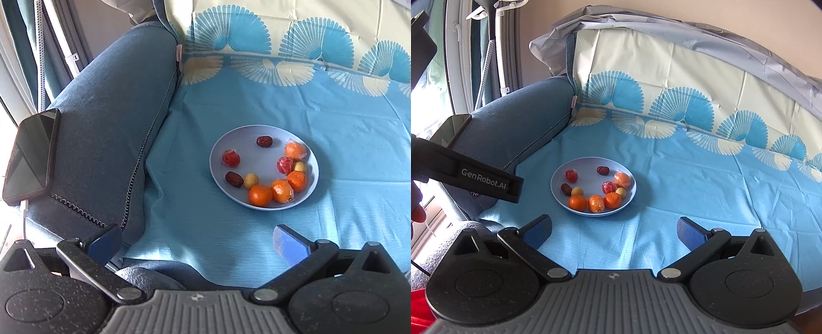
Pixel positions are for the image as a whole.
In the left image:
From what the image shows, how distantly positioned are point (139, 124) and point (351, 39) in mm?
705

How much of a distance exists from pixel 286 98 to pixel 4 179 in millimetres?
615

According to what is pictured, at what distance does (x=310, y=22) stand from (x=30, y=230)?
82.9 cm

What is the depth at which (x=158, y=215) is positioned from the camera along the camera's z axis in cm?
34.6

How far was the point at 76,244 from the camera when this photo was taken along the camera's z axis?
89mm

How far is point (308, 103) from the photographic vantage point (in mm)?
546

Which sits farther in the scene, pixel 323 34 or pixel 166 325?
pixel 323 34

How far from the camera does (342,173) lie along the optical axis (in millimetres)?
397

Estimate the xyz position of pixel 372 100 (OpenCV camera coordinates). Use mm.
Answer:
(504, -203, 545)

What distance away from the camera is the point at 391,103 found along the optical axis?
0.532 meters

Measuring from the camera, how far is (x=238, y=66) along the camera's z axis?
2.218ft

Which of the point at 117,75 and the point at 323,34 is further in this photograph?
the point at 323,34

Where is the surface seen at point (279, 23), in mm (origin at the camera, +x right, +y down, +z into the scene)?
(226, -436, 584)

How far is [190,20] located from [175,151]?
0.439 m

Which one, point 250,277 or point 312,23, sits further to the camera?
point 312,23

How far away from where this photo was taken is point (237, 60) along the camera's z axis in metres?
0.678

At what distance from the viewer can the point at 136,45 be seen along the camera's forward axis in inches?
20.00
